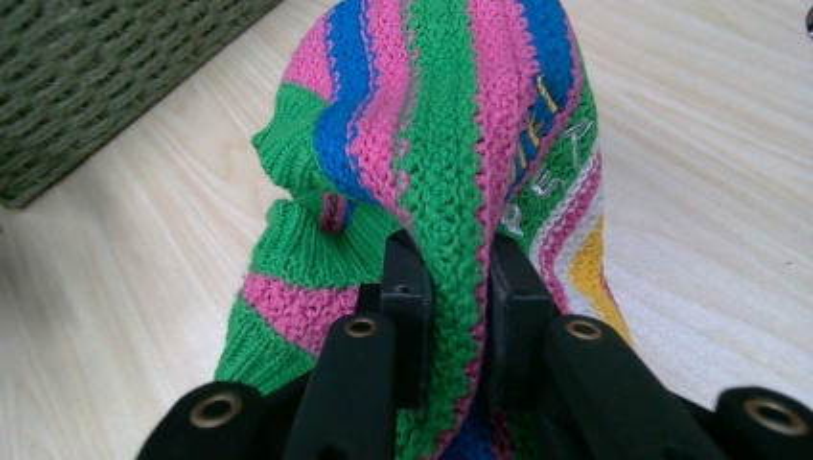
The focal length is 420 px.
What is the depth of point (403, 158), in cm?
8.3
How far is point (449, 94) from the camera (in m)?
0.09
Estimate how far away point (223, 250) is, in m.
0.24
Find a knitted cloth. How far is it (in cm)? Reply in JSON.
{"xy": [428, 138], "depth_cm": 8.5}
